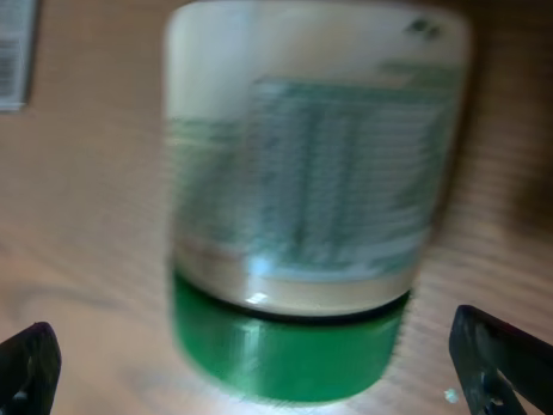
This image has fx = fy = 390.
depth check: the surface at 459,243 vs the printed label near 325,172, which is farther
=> surface at 459,243
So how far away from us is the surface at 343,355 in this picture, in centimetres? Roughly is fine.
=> 9
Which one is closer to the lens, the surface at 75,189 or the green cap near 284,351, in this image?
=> green cap near 284,351
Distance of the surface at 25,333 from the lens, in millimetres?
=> 81
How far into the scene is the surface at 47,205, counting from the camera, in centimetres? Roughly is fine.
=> 19
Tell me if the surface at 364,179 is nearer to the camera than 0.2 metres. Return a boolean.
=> True
